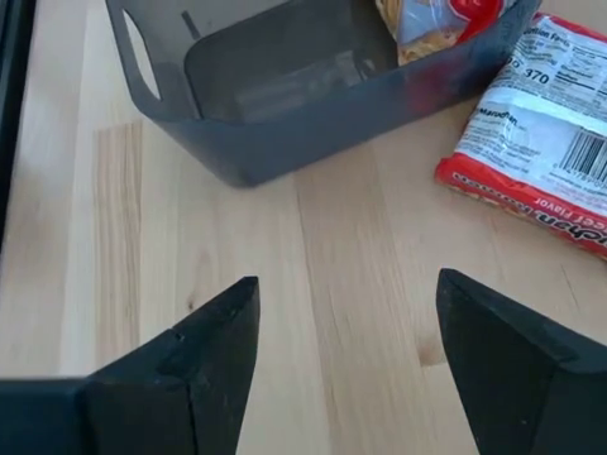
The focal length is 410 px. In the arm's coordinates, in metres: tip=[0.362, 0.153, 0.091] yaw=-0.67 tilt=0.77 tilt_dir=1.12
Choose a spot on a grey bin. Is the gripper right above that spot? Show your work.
Grey bin: at (285, 86)
Going straight down, the gripper lands at: (369, 340)
Error right in the image ≈ -0.044 m
Error up in the image ≈ 0.154 m
Image right, in the arm's axes = (cos(yaw), sin(yaw)) = (cos(-0.67), sin(-0.67)) = (0.784, -0.621)
Image up, in the arm's axes = (-sin(yaw), cos(yaw)) = (0.621, 0.784)
Move = error right × image right + error up × image up = -0.044 × (0.784, -0.621) + 0.154 × (0.621, 0.784) = (0.061, 0.148) m
Target = tip + move = (0.362, 0.153) + (0.061, 0.148) = (0.423, 0.301) m
Distance to move = √(0.061² + 0.148²) = 0.160 m
Lined up (within 0.02 m)? 0.160 ≥ 0.02, so no
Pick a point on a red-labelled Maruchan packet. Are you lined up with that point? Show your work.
Red-labelled Maruchan packet: at (582, 152)
Going straight down, the gripper lands at: (369, 340)
Error right in the image ≈ 0.101 m
Error up in the image ≈ 0.077 m
Image right, in the arm's axes = (cos(yaw), sin(yaw)) = (cos(-0.67), sin(-0.67)) = (0.784, -0.621)
Image up, in the arm's axes = (-sin(yaw), cos(yaw)) = (0.621, 0.784)
Move = error right × image right + error up × image up = 0.101 × (0.784, -0.621) + 0.077 × (0.621, 0.784) = (0.127, -0.002) m
Target = tip + move = (0.362, 0.153) + (0.127, -0.002) = (0.489, 0.151) m
Distance to move = √(0.127² + (-0.002)²) = 0.127 m
Lined up (within 0.02 m)? 0.127 ≥ 0.02, so no
